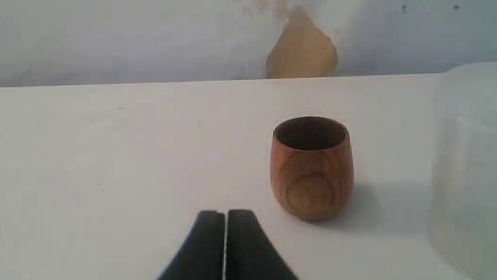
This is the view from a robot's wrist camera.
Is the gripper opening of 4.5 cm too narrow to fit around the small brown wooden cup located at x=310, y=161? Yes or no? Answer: yes
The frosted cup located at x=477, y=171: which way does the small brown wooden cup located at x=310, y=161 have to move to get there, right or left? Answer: right
